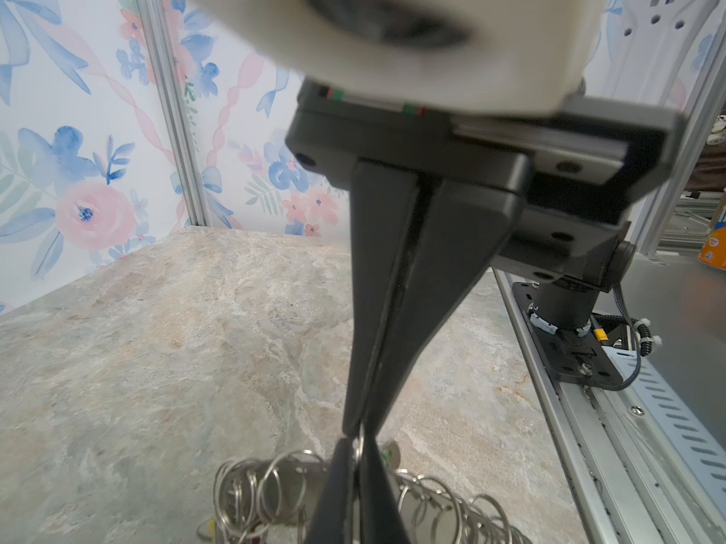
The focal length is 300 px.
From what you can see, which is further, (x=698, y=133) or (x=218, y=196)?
(x=218, y=196)

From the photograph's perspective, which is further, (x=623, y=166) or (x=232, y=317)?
(x=232, y=317)

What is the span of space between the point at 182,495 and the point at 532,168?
29.7 centimetres

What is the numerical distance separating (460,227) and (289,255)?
1.813ft

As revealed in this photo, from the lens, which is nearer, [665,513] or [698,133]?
[665,513]

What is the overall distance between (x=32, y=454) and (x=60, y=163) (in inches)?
18.51

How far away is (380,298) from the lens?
3.49 inches

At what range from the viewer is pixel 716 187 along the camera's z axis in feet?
3.235

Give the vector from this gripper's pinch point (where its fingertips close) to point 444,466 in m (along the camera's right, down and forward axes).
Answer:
(0.071, 0.098, 0.159)

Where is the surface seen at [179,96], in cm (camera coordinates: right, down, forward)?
(-42.2, -37.5, 69.5)

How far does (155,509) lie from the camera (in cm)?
21.7

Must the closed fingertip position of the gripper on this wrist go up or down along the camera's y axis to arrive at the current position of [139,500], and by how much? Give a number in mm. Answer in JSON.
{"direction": "down", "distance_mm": 109}

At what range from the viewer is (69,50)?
508 mm

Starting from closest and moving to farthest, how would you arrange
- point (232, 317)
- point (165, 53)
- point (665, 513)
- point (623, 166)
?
point (623, 166) → point (665, 513) → point (232, 317) → point (165, 53)

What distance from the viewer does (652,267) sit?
22.43 inches

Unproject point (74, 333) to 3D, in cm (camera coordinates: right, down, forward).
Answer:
(-38.0, 7.6, 38.8)

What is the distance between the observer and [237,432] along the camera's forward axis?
10.73 inches

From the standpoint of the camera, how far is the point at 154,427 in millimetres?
276

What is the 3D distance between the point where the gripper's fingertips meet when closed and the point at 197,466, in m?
0.225

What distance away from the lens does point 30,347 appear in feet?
1.202

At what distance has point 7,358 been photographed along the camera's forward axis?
347 mm

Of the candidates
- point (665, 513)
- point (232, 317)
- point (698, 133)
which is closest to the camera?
point (665, 513)

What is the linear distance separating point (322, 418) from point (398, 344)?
0.233m

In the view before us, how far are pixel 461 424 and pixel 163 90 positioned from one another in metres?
0.841

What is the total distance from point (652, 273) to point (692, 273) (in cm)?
6.5

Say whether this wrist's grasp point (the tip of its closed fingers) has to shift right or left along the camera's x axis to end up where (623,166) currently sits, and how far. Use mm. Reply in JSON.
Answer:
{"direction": "right", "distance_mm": 68}

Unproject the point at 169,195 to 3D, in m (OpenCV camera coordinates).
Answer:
(-0.468, -0.173, 0.727)
